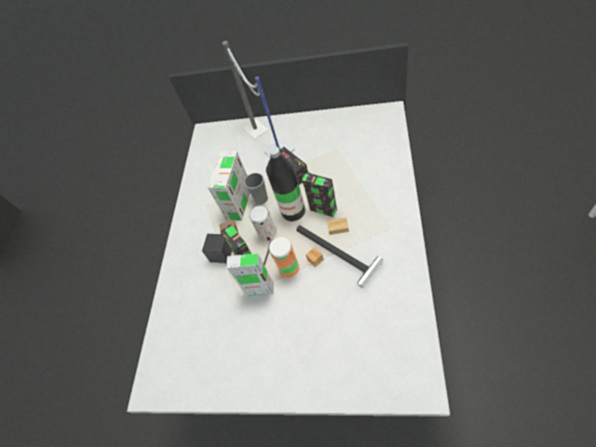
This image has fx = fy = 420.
Q1. how far away is pixel column 332, row 150 from the camera in this shot
A) 3.05 meters
B) 1.58 meters
A1. B) 1.58 meters

Q2. Which is farther from the spot the photo was taken from, the can at column 263, row 223 or pixel column 525, row 157?
A) pixel column 525, row 157
B) the can at column 263, row 223
A2. A) pixel column 525, row 157

Q3. Determine whether the block at column 338, row 225 is located at a distance greater than 3 meters from the camera.
A) No
B) Yes
A3. A) No

Q4. Give me the depth of pixel column 274, row 164.
A) 2.51 meters
B) 1.23 meters
A4. B) 1.23 meters

Q5. What distance is pixel column 289, row 178 from the camera at?
A) 2.73 meters
B) 1.26 meters
A5. B) 1.26 meters

Q6. Tell me the distance from the viewpoint to the box at column 235, row 241.
A) 1.24 meters
B) 2.53 meters
A6. A) 1.24 meters

Q7. Does pixel column 331, row 228 lie beyond 0.93 meters of the camera?
A) Yes
B) No
A7. A) Yes

Q8. Which is closer to where the photo was taken from, pixel column 386, row 281 or pixel column 271, row 127?
A) pixel column 271, row 127
B) pixel column 386, row 281
A8. B) pixel column 386, row 281

